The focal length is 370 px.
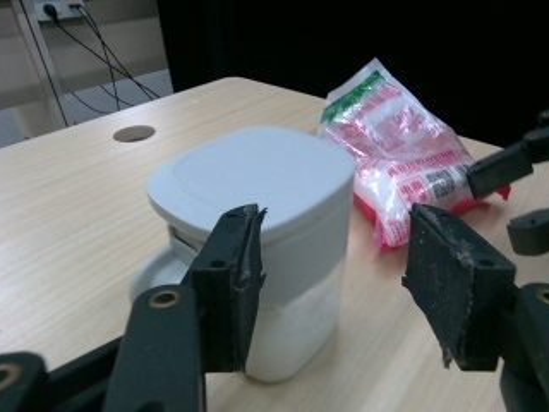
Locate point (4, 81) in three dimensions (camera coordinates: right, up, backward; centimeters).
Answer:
(-97.0, 44.9, -142.0)

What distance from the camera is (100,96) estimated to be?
159.5 cm

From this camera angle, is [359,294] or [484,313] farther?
[359,294]

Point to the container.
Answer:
(285,198)

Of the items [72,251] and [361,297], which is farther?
[72,251]

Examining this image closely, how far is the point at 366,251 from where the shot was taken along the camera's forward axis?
293 mm

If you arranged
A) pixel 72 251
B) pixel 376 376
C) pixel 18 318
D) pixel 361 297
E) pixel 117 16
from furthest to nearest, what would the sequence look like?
1. pixel 117 16
2. pixel 72 251
3. pixel 18 318
4. pixel 361 297
5. pixel 376 376

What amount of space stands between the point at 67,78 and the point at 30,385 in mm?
1768

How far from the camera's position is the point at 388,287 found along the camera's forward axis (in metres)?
0.256

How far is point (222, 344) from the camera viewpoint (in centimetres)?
7.8

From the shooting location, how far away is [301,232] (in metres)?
0.172

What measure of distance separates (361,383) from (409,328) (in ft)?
0.147

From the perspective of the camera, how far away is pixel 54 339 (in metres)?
0.290

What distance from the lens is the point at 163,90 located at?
178.0cm

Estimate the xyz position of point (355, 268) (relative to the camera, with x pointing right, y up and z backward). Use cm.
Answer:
(6.3, -4.8, -28.3)

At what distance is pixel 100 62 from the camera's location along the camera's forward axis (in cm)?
161.7

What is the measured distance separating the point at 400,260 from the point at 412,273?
0.184m

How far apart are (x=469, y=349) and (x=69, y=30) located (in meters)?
1.831
